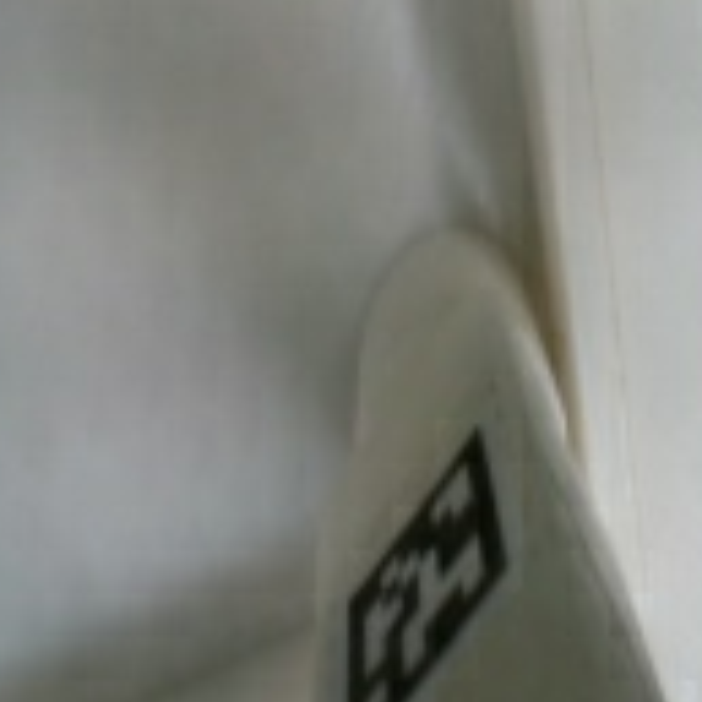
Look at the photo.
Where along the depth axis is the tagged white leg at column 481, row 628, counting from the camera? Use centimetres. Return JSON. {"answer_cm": 7.9}
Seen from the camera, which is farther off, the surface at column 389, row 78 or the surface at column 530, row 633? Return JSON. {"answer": "surface at column 389, row 78"}
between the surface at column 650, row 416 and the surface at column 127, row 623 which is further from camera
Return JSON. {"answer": "surface at column 127, row 623"}
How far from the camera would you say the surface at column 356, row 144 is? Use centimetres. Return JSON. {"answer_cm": 14.9}
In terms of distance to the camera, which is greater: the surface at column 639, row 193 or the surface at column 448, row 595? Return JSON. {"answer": "surface at column 639, row 193"}
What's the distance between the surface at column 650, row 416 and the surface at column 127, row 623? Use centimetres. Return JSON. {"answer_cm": 9.9}
